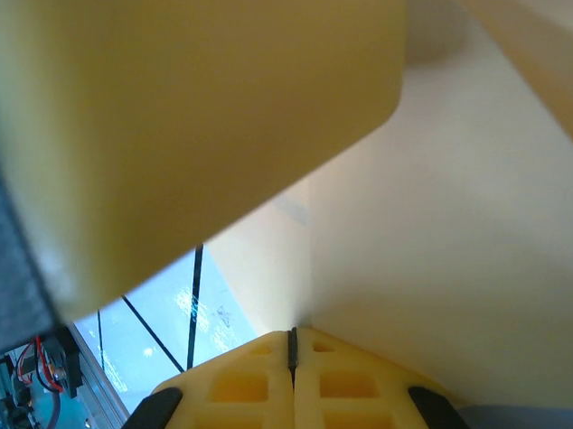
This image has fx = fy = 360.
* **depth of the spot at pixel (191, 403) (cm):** 6.0
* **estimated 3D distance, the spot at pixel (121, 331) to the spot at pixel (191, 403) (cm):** 16.5
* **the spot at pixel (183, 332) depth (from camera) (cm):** 14.4
